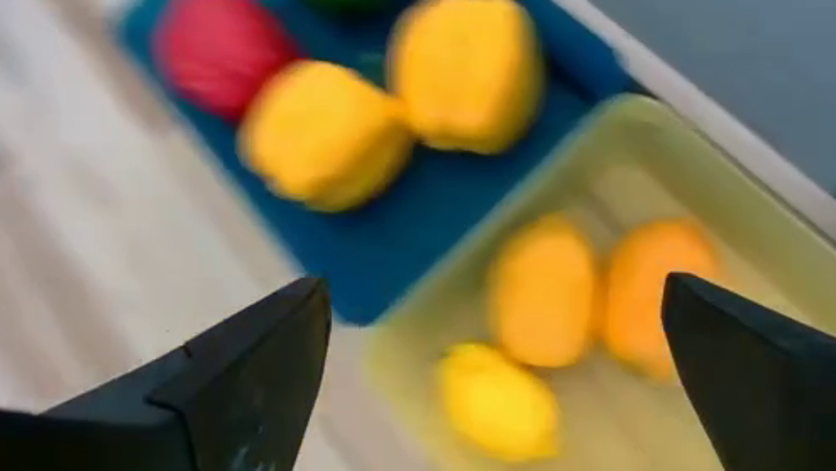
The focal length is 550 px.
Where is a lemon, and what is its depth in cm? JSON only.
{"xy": [500, 402], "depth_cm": 25.2}
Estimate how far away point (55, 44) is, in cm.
40.6
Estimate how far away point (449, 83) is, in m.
0.27
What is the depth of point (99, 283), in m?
0.35
